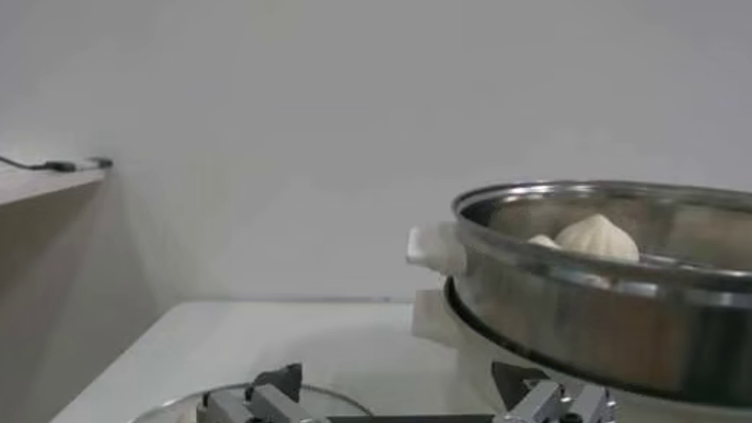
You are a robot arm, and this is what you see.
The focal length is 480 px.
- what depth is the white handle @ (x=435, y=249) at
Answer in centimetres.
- Approximately 35.1 cm.
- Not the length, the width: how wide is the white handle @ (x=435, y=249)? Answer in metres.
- Around 0.043 m across.
